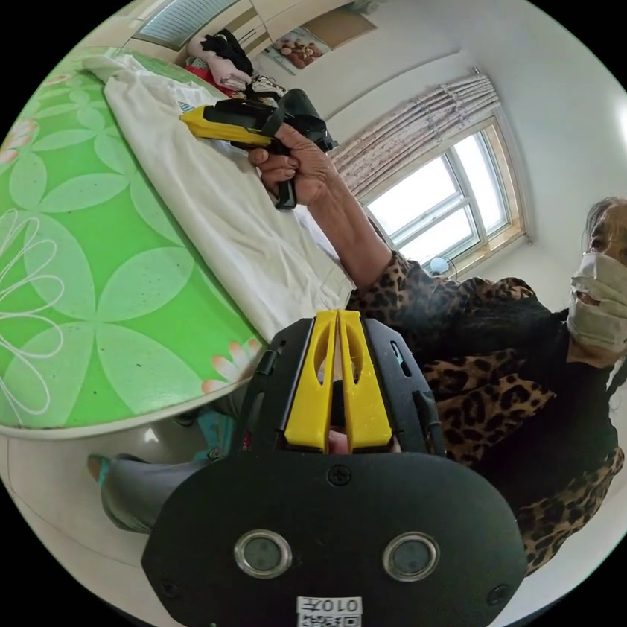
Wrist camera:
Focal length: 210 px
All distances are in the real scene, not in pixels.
The distance of the spot at (450,189) from the spot at (509,249) is about 1.29 meters.
The distance between the lens and the spot at (477,246) is 2.34 meters.
The depth at the spot at (369,147) is 1.41 meters.
In this image, the depth of the spot at (509,249) is roughly 2.09 meters.
Looking through the camera, the spot at (450,189) is about 2.02 meters away.
The spot at (500,207) appears at a camera distance of 1.97 meters.
From the lens, the spot at (500,226) is about 2.12 meters away.
